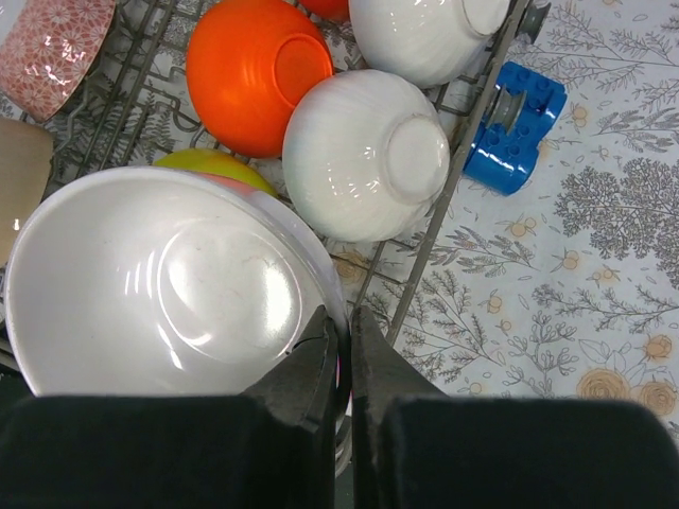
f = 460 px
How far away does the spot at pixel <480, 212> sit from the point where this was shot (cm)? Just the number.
36.5
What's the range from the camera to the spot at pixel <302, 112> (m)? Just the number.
0.286
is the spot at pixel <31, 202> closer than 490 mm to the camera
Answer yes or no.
Yes
